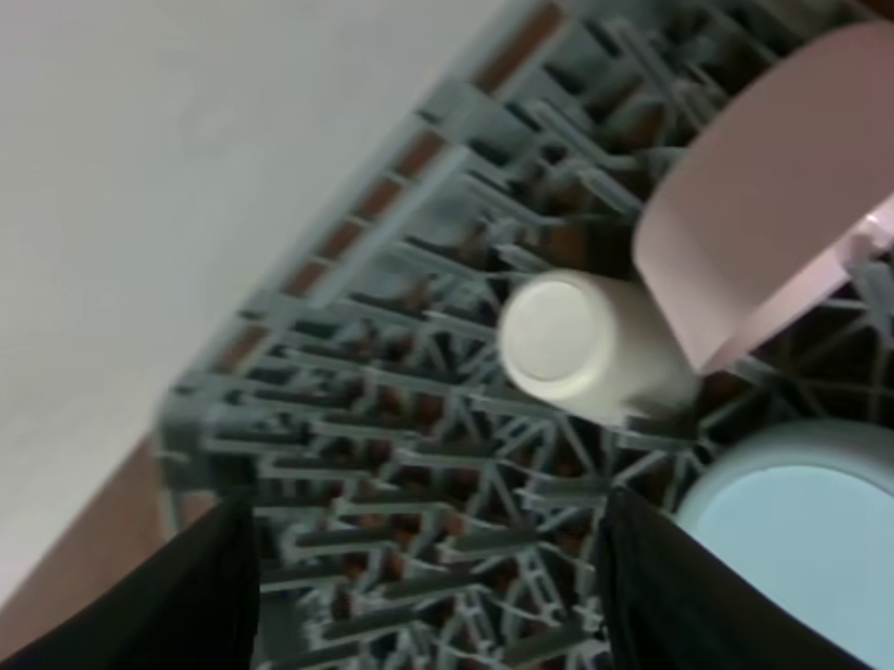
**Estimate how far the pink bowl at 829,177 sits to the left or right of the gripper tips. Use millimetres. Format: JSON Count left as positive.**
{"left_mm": -99}

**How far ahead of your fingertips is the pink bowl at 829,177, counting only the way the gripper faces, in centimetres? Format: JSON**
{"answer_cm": 8.2}

